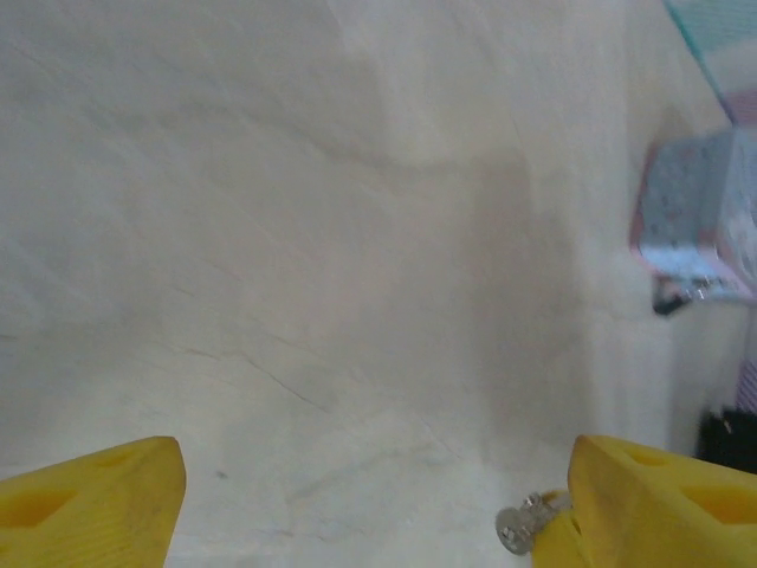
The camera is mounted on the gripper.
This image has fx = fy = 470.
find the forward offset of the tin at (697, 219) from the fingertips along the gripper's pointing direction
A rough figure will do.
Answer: 13 inches
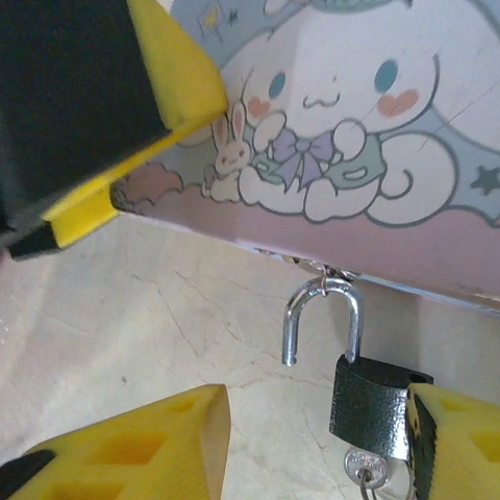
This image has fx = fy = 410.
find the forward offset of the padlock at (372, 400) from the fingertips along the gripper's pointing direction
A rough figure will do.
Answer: 1 inch
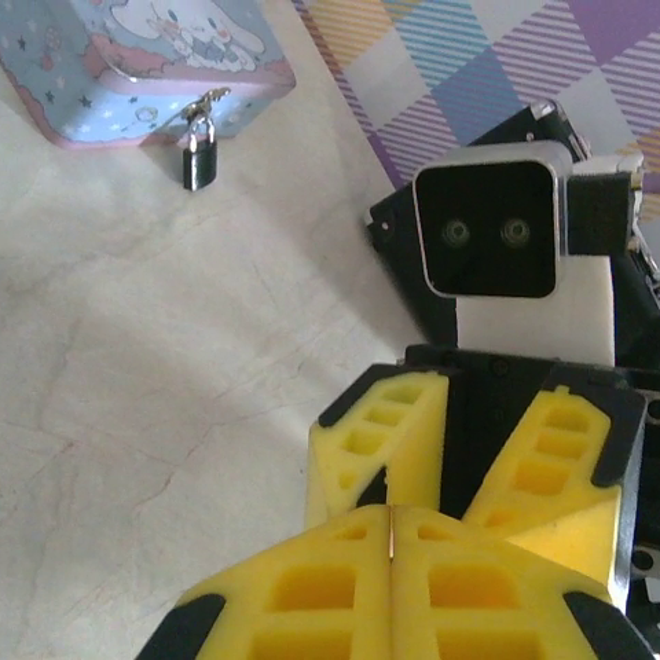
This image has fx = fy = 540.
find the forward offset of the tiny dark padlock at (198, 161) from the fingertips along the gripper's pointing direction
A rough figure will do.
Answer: 13 inches
